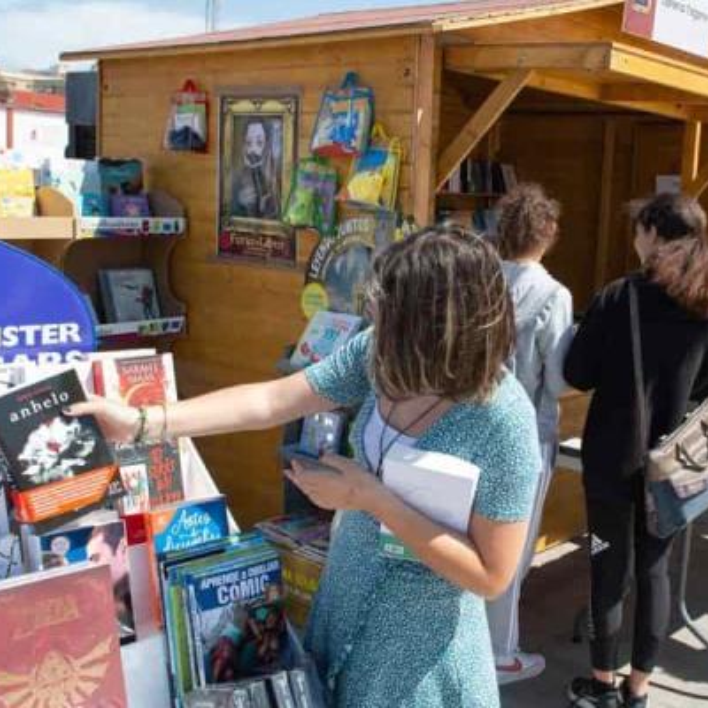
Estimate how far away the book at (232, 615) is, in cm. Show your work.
Endpoints: (232, 551), (232, 681)
Physical size: about 22.8 cm
Apparent size = 681 - 551 = 130 px
Focal length: about 1000 px
Distance = focal length * physical size / apparent size = 1000 * 22.8 / 130 = 175.4 cm
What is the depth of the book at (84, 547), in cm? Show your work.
Endpoints: (120, 518), (120, 640)
Physical size: about 21.3 cm
Apparent size = 640 - 518 = 122 px
Distance = focal length * physical size / apparent size = 1000 * 21.3 / 122 = 174.6 cm
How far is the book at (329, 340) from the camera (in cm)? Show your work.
Endpoints: (292, 369), (359, 315)
Physical size: about 30.8 cm
Apparent size = sqrt((359 - 292)^2 + (369 - 315)^2) = 86 px
Distance = focal length * physical size / apparent size = 1000 * 30.8 / 86 = 358.1 cm
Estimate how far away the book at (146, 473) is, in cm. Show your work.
Endpoints: (150, 444), (150, 510)
Physical size: about 13.5 cm
Apparent size = 510 - 444 = 66 px
Distance = focal length * physical size / apparent size = 1000 * 13.5 / 66 = 204.5 cm
